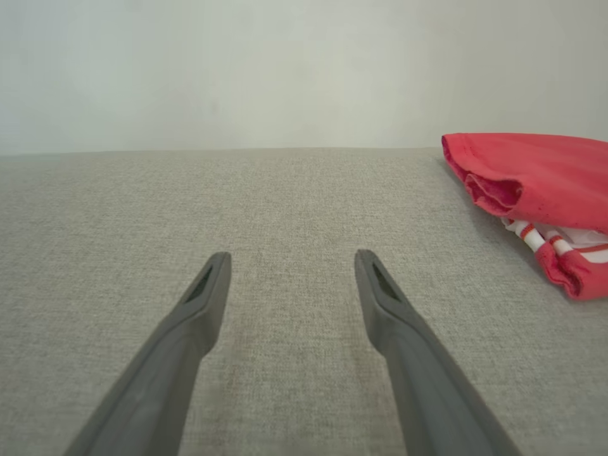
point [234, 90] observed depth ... 0.48 m
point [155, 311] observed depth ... 0.14 m
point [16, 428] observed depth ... 0.10 m
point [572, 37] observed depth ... 0.43 m
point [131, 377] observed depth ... 0.06 m
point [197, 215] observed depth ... 0.21 m
